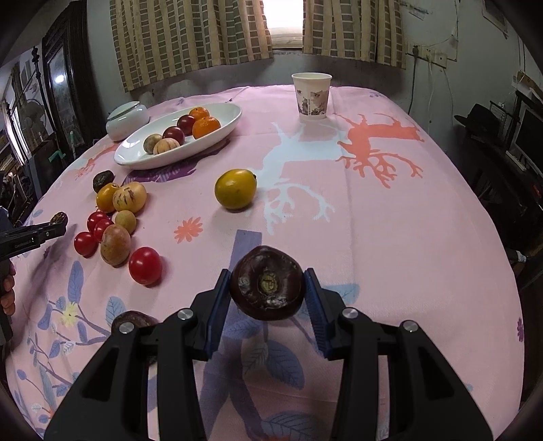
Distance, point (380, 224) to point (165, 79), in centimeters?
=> 133.0 centimeters
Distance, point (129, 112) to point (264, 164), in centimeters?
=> 46.7 centimeters
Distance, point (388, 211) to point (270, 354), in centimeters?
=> 15.7 centimeters
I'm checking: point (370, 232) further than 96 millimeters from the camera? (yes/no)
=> Yes
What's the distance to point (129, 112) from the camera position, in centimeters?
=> 41.7 centimeters
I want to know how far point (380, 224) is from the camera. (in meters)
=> 0.166 meters
